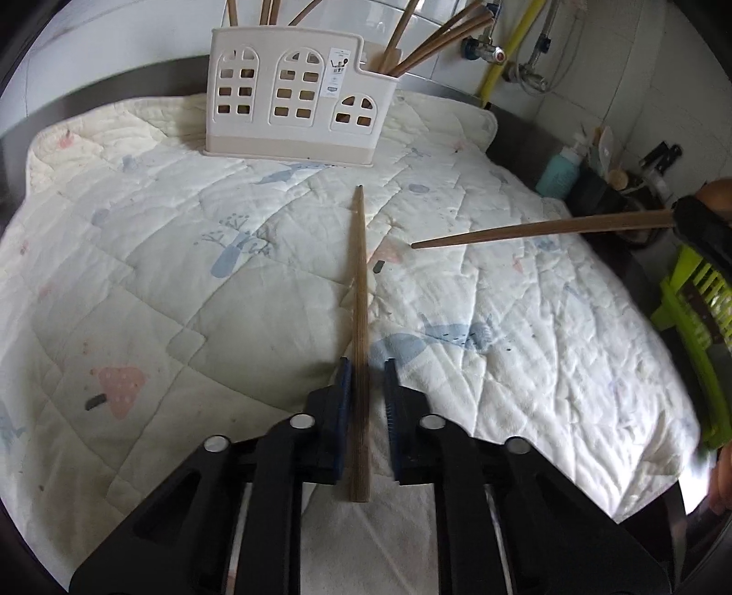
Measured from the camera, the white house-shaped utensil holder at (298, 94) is 21.0 centimetres away.
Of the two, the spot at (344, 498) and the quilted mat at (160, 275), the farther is the quilted mat at (160, 275).
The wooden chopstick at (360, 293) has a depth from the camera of 15.6 centimetres.
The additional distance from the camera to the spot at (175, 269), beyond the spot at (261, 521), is 9.5 centimetres.
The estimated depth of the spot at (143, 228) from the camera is 14.9 centimetres.
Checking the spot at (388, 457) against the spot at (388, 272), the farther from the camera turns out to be the spot at (388, 272).
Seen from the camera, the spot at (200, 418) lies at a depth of 9.2 centimetres.
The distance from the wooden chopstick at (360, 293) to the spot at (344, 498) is 10.5 centimetres.
